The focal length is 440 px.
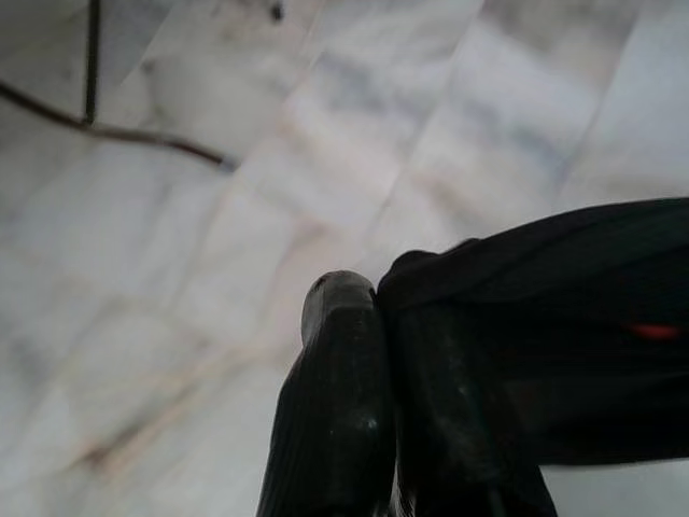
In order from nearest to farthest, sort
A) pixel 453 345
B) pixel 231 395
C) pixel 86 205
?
1. pixel 453 345
2. pixel 231 395
3. pixel 86 205

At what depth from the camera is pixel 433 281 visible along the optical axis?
7.3 cm

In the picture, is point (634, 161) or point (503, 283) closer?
point (503, 283)

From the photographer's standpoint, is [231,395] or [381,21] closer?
[231,395]

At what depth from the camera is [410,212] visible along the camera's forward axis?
29.43 inches

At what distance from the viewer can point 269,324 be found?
67.1cm

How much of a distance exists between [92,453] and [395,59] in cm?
83.6

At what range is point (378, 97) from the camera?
0.815m

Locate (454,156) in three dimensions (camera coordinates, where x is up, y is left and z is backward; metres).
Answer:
(0.186, -0.191, -0.784)

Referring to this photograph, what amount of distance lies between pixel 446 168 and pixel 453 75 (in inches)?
7.91

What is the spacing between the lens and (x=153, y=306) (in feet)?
2.326

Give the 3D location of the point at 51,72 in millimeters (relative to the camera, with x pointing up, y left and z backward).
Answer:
(354, 563, -813)

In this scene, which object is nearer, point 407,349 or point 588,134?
point 407,349

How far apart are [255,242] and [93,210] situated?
30.8cm

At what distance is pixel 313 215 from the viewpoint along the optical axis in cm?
74.4

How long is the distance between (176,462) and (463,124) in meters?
0.728

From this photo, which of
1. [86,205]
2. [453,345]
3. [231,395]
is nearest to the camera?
[453,345]

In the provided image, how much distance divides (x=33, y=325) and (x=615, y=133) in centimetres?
109.3

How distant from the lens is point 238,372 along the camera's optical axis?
2.115 ft

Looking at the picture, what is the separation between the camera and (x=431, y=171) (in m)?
0.774

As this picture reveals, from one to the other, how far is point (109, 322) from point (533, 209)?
0.749 metres

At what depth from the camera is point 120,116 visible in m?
0.797

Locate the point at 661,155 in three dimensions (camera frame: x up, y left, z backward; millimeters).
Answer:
(194, -583, -804)
